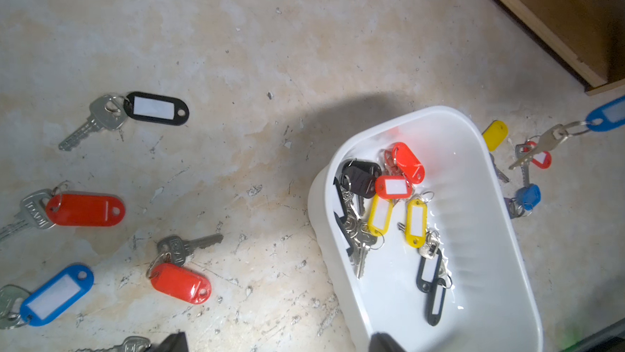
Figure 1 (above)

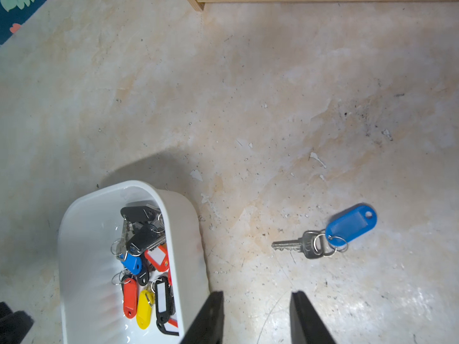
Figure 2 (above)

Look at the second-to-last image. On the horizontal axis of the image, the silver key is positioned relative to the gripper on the left.
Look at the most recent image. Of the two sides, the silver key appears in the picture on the right.
